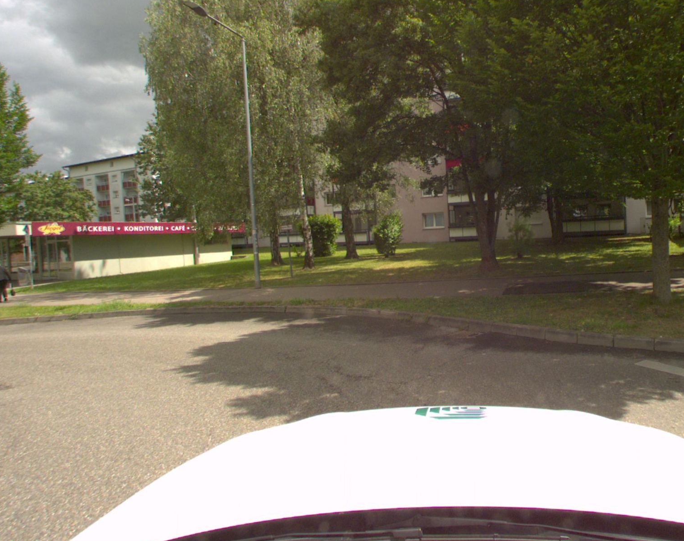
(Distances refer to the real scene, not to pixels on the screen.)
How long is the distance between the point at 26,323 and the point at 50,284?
14.6 meters

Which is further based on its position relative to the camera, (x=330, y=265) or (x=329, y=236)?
(x=329, y=236)

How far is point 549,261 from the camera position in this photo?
15606 millimetres

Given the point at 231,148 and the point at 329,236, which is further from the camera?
the point at 329,236

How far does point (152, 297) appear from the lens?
16769mm

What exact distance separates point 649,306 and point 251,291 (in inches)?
460

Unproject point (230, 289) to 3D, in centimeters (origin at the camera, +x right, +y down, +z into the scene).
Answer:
(-354, 59, 1640)

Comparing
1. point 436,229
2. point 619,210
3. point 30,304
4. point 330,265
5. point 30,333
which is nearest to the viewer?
point 30,333

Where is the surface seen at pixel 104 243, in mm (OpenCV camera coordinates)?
(-14019, -1760, 31355)

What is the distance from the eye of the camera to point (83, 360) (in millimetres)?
7984

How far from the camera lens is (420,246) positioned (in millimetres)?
33360

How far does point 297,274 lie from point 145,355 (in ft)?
39.0

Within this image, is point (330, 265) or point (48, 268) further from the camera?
point (48, 268)

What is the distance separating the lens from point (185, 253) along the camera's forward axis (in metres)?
35.6

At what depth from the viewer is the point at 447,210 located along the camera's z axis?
36370mm

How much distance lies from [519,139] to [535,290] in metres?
3.90

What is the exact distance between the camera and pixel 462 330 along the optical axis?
24.2 ft

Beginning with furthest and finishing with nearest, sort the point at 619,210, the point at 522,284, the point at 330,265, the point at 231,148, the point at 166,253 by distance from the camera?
the point at 166,253 → the point at 619,210 → the point at 330,265 → the point at 231,148 → the point at 522,284

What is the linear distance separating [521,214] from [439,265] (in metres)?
12.9

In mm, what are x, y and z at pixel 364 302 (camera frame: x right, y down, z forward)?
(628, 743, 10521)

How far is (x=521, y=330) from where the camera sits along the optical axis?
6506 mm

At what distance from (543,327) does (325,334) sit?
3758 millimetres

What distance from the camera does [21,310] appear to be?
1610 cm
